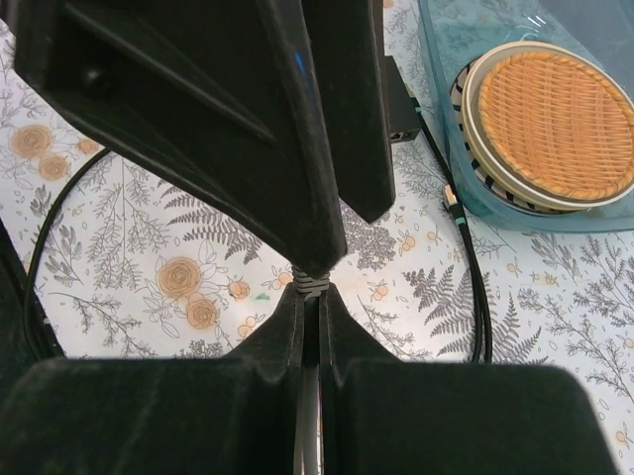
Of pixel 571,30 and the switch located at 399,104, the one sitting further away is pixel 571,30.
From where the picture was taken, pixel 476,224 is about 41.1 cm away.
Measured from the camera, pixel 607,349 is 37.9 cm away.
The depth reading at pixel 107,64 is 9.3 cm.
